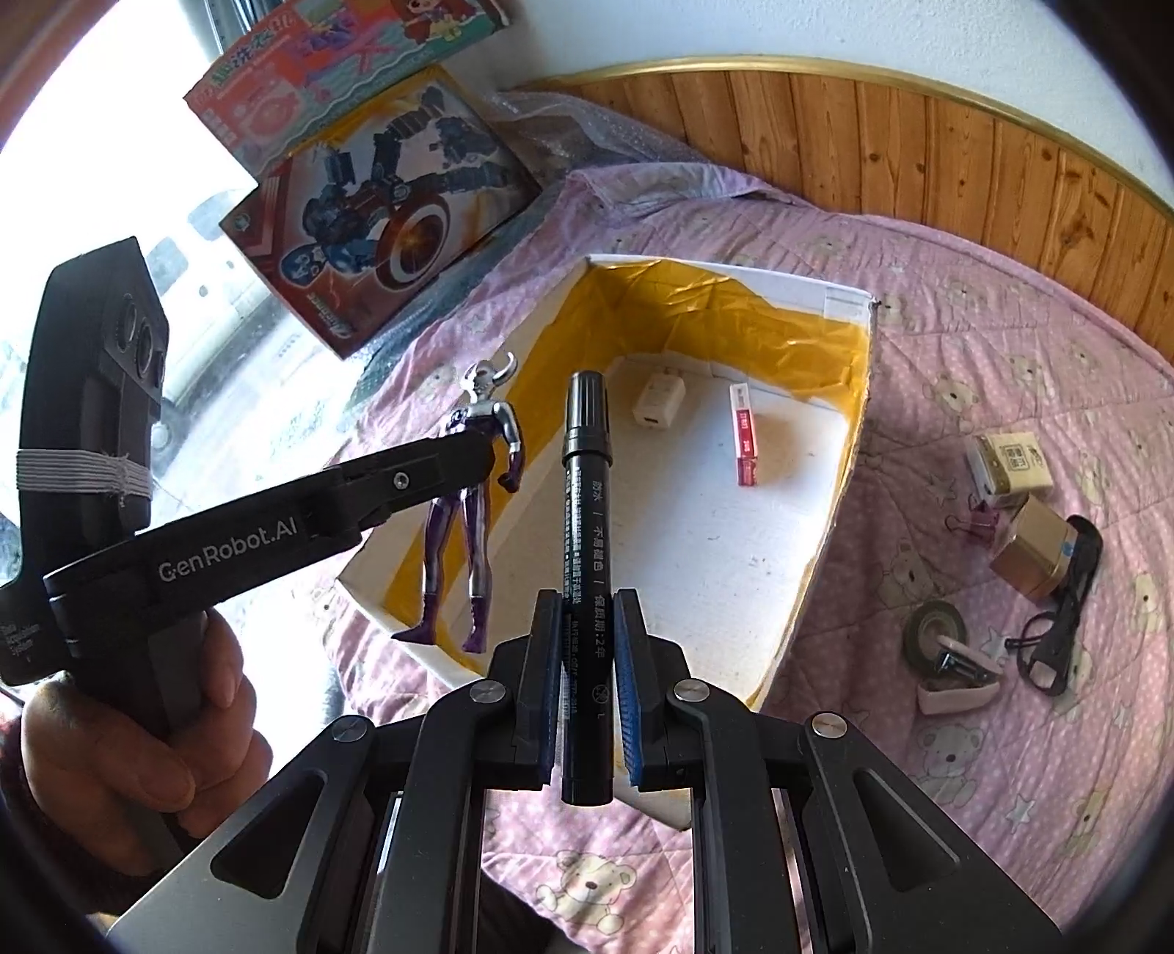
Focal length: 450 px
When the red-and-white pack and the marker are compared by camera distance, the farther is the red-and-white pack.
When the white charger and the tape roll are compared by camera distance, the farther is the white charger.
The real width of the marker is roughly 0.013 m.
